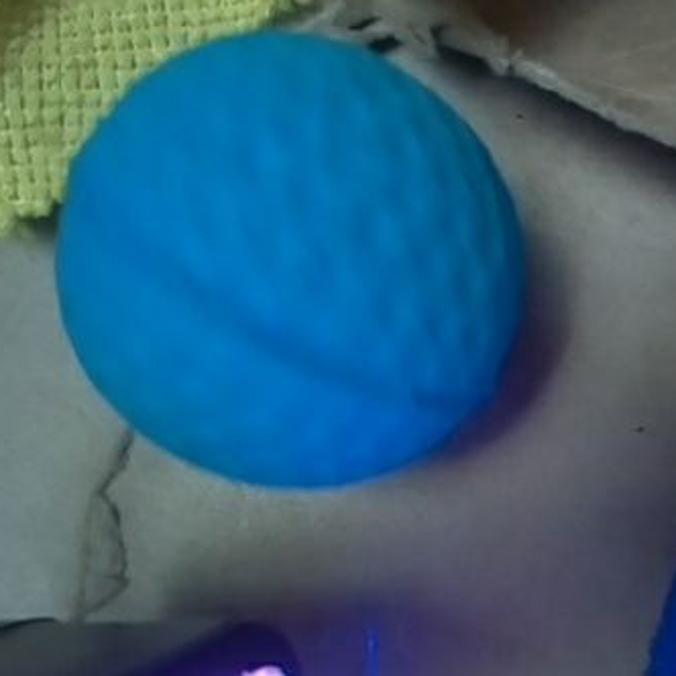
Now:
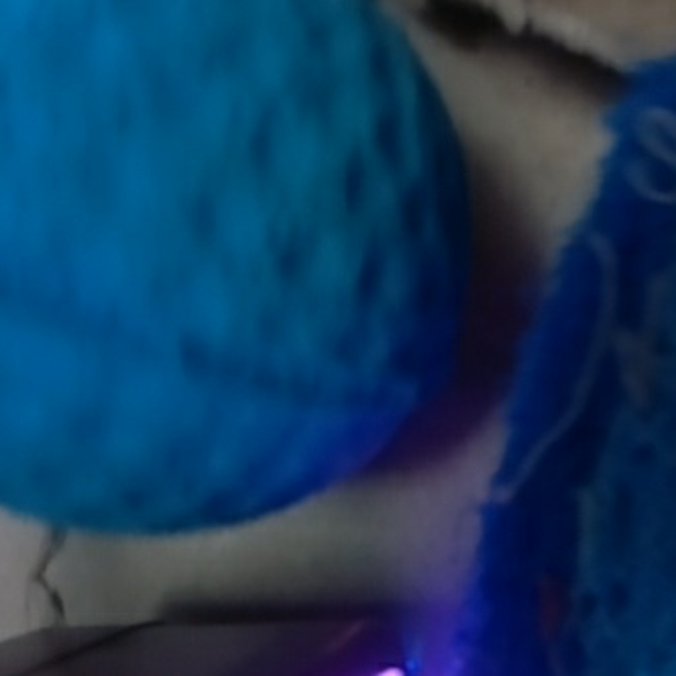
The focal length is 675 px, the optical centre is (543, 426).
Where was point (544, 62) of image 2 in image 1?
[531, 94]
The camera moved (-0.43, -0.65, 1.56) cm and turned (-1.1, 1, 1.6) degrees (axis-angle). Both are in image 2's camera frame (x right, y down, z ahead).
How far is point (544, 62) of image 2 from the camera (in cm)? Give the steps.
In image 1: (531, 94)
Lens distortion: too large to triangulate
Depth by eye ≈ 6.5 cm
